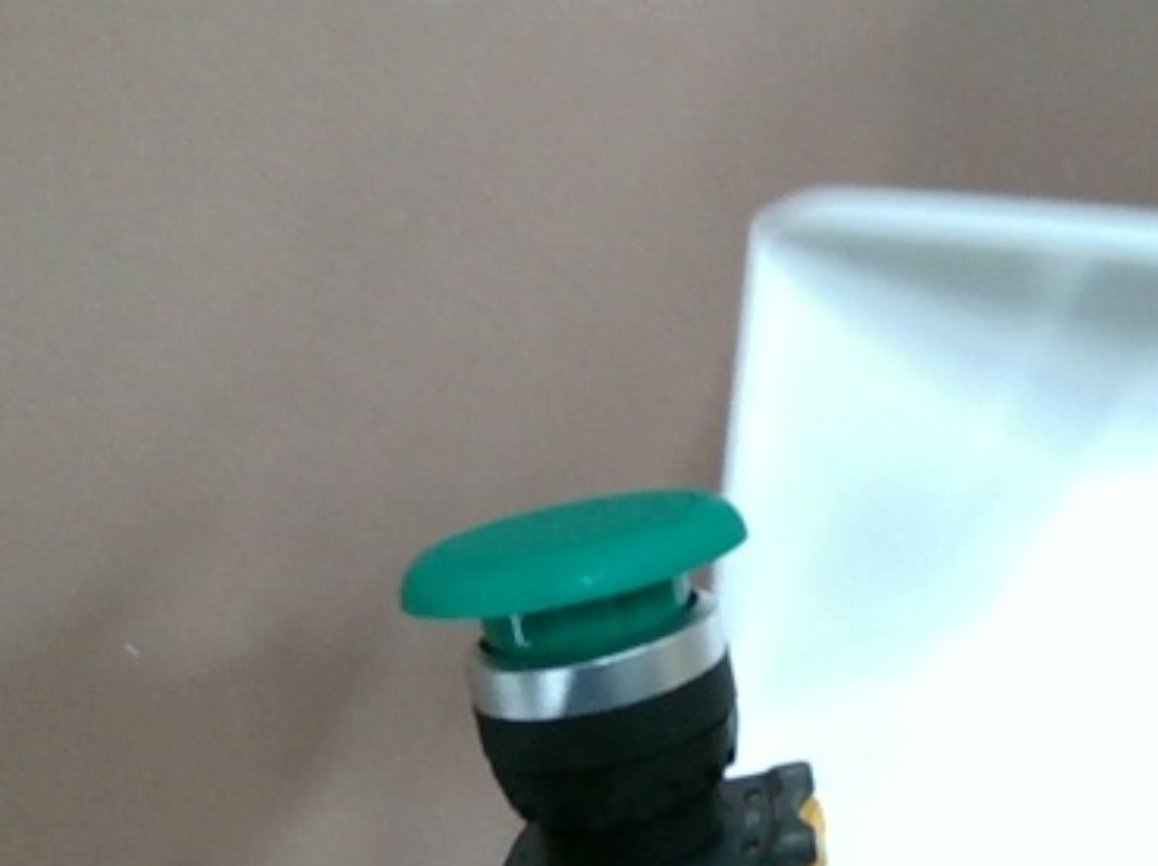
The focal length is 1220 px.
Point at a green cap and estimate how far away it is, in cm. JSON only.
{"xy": [569, 582], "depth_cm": 13.1}
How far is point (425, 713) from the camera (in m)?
0.313
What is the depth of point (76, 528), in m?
0.292
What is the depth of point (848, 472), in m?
0.285
